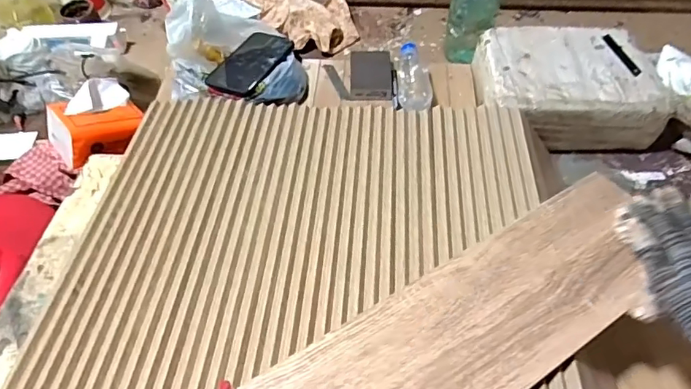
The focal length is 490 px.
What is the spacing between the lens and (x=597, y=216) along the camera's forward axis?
538 mm

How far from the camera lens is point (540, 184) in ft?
2.015

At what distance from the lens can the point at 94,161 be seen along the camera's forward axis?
0.682 m

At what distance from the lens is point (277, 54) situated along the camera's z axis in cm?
83.3

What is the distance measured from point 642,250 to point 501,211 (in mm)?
146

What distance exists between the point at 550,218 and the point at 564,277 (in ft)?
0.248

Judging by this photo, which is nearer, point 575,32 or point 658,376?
point 658,376

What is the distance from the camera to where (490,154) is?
637mm

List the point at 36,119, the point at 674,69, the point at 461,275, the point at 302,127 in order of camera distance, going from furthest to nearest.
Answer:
the point at 36,119 → the point at 674,69 → the point at 302,127 → the point at 461,275

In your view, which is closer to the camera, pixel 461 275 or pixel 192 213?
pixel 461 275

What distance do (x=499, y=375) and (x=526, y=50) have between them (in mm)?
559

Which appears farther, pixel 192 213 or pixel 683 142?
pixel 683 142

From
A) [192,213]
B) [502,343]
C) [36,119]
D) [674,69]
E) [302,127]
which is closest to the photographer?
[502,343]

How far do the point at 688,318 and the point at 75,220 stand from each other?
66.9 centimetres

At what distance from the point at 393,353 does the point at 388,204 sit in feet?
0.627

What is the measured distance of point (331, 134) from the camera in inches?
25.58

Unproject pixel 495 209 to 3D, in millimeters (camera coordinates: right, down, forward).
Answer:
(176, 18, 574)

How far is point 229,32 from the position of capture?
921 millimetres

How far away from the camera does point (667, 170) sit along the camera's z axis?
2.591 ft

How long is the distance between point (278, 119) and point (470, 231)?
29.9 cm

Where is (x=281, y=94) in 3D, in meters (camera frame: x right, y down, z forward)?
(-0.102, -0.159, 0.777)

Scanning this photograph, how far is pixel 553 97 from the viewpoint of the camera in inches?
29.00

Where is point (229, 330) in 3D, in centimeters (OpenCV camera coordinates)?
(-11.1, 13.0, 46.8)
